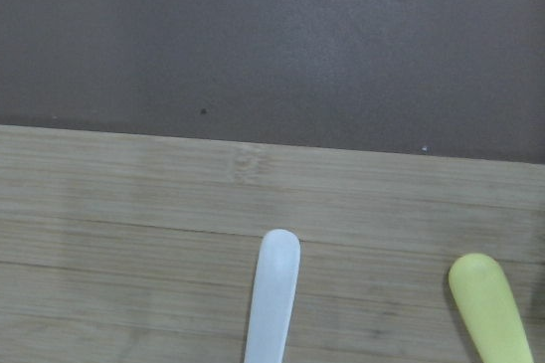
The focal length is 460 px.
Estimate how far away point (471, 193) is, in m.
0.20
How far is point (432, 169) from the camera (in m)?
0.20
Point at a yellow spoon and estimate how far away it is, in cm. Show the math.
Position in the image: (495, 326)
Opposite edges: (476, 350), (526, 332)
Size in pixels = sqrt((526 - 476)^2 + (350 - 332)^2) = 53 px
True size: about 2.1 cm
Distance = focal length * true size / size in pixels = 460 * 2.1 / 53 = 18.2 cm
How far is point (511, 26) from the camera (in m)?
0.22
